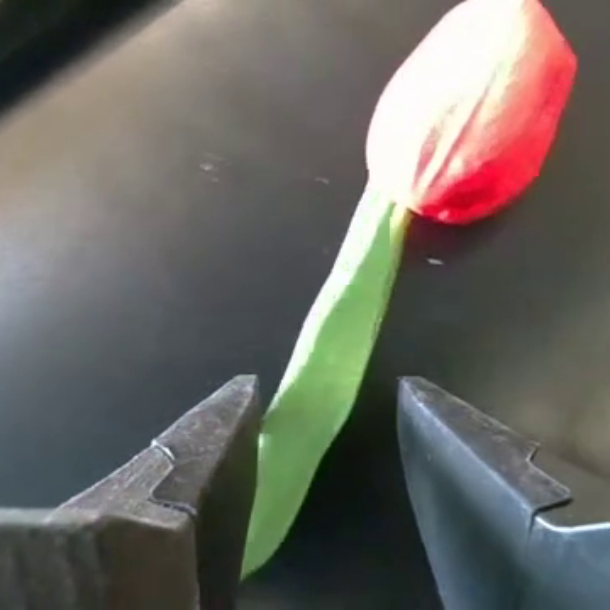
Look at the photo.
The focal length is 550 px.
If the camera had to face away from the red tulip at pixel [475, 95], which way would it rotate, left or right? left
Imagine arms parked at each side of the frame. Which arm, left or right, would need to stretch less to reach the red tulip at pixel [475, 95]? right
